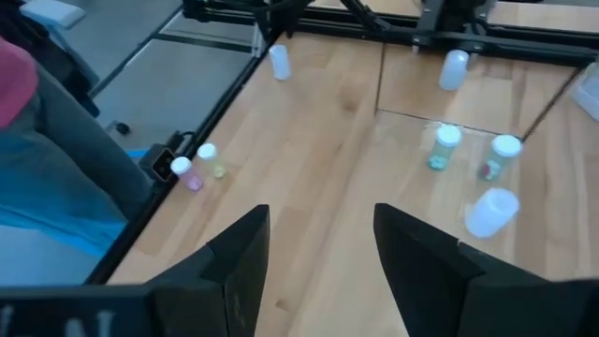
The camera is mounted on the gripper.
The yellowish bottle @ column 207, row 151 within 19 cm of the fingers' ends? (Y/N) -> N
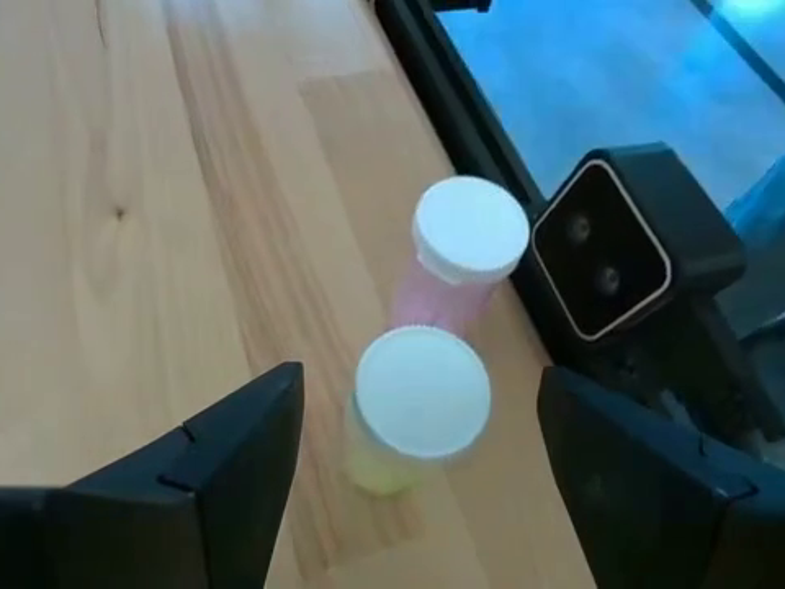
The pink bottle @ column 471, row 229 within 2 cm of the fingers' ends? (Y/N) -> N
